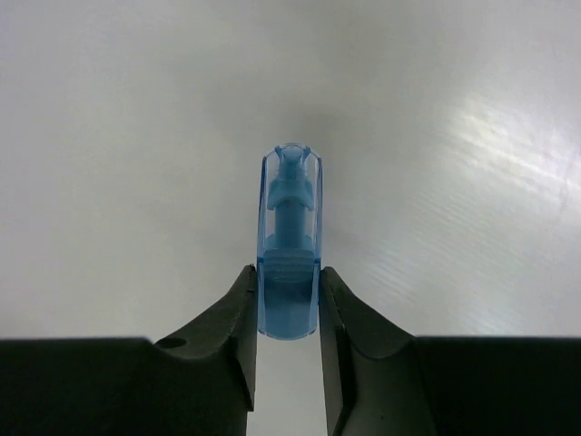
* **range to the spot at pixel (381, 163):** 19.3 centimeters.
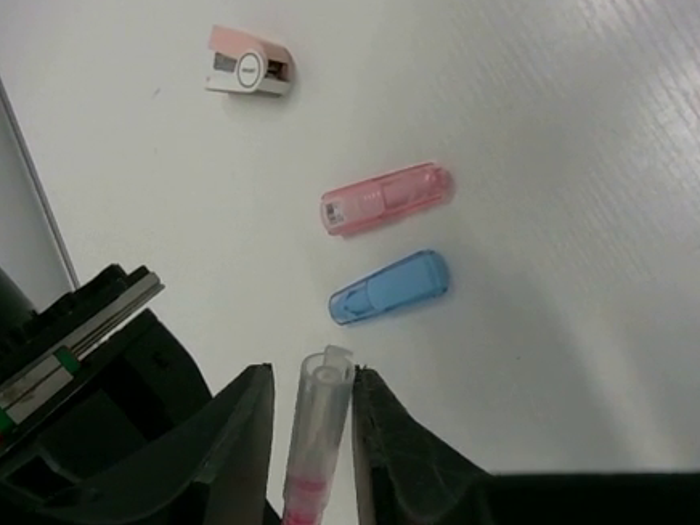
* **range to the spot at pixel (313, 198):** 40.7 centimeters.
